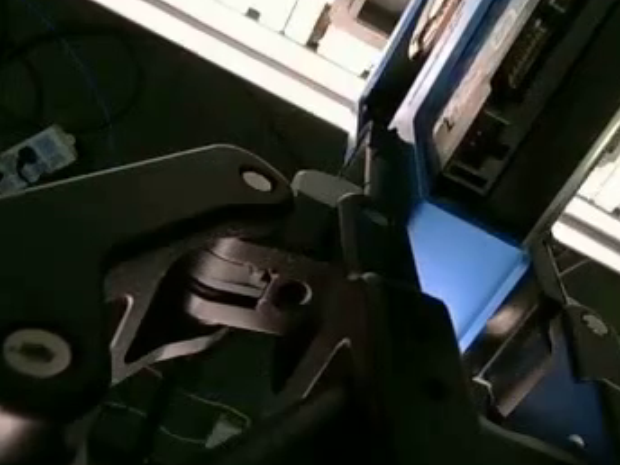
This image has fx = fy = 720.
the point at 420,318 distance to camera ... 4 in
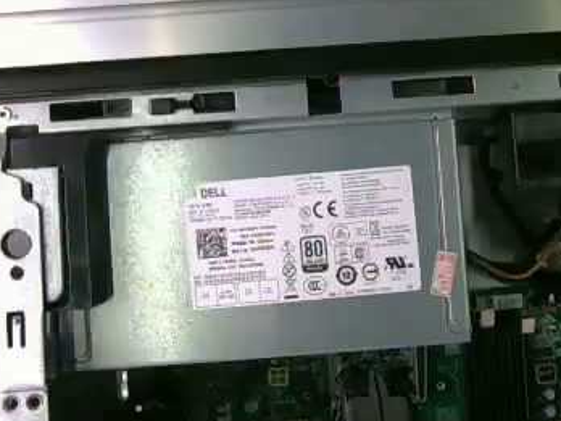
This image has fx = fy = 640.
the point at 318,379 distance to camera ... 14 in
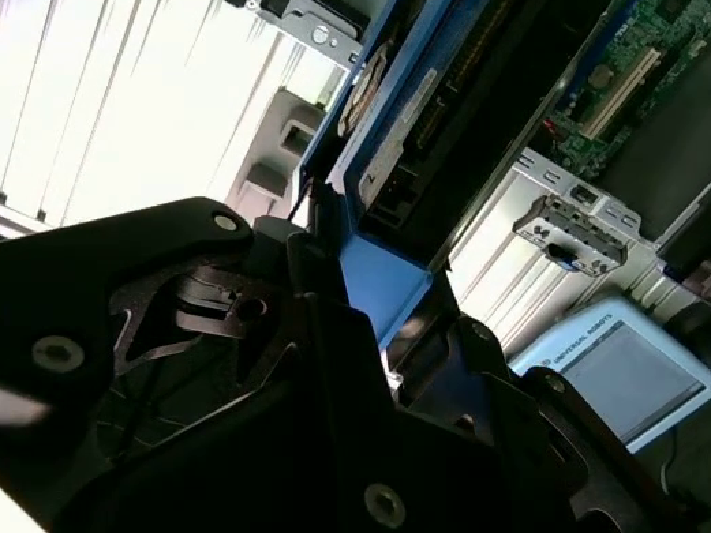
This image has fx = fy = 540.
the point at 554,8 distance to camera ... 4 in
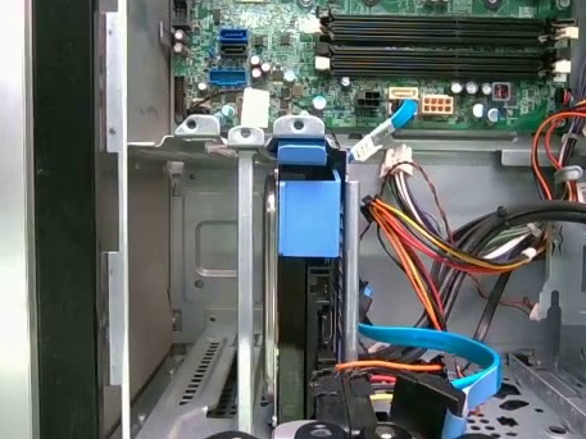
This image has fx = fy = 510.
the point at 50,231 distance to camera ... 6 in
